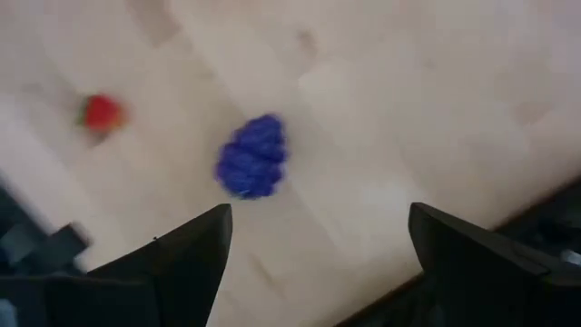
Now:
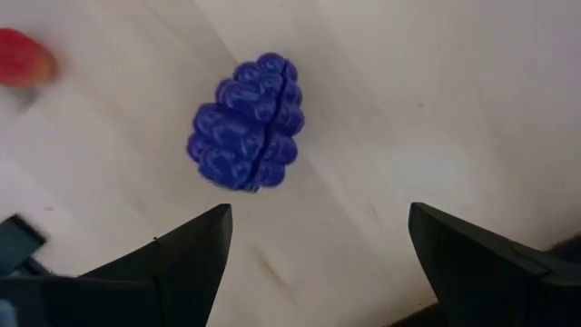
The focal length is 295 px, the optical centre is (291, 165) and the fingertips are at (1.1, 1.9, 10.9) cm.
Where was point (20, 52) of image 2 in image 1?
[105, 109]
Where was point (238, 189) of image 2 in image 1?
[243, 199]
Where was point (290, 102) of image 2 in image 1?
[279, 143]
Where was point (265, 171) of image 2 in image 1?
[263, 185]
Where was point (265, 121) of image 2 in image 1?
[264, 154]
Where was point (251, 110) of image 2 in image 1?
[255, 147]
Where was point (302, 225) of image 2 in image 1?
[286, 232]
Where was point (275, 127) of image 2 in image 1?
[270, 158]
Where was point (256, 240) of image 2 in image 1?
[251, 244]
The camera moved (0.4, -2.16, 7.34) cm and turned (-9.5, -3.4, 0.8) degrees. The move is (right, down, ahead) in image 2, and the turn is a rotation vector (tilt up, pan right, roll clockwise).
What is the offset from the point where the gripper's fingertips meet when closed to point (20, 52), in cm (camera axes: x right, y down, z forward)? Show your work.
In image 1: (105, 109)
Lens distortion: small
With the camera's turn undone = (105, 109) rotated by (9.5, 3.4, -0.8) degrees = (120, 62)
Shift in x = 120 - 20 = 100 px
Pixels from centre = 120 - 291 = -171 px
Depth = (focal length * move right - pixels from centre * move ahead) / shift = (295 * 0.4 - (-171) * 7.34) / 100 = (118 - (-1255.14)) / 100 = 1373.14 / 100 = 13.7 cm
Right of the camera = (x - centre x) * depth / focal length = (20 - 291) * 13.7 / 295 = -12.6 cm
Down from the camera = (y - centre y) * depth / focal length = (52 - 165) * 13.7 / 295 = -5.2 cm
From the fingertips = (right, down, depth) - fingertips = (-12.6, -5.2, 13.7) - (1.1, 1.9, 10.9) = (-13.7, -7.1, 2.8) cm
Between the fingers? no
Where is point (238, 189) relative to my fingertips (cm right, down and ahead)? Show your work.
In image 1: (243, 199)
Lens distortion: small
With the camera's turn undone = (243, 199) rotated by (9.5, 3.4, -0.8) degrees = (261, 150)
Shift in y = 150 - 189 = -39 px
Pixels from centre = 150 - 165 = -15 px
Depth = (focal length * move down - pixels from centre * move ahead) / shift = (295 * (-2.16) - (-15) * 7.34) / (-39) = (-637.2 - (-110.1)) / (-39) = -527.1 / (-39) = 13.5 cm
Right of the camera = (x - centre x) * depth / focal length = (238 - 291) * 13.5 / 295 = -2.4 cm
Down from the camera = (y - centre y) * depth / focal length = (189 - 165) * 13.5 / 295 = 1.1 cm
From the fingertips = (right, down, depth) - fingertips = (-2.4, 1.1, 13.5) - (1.1, 1.9, 10.9) = (-3.5, -0.8, 2.6) cm
Between the fingers? no
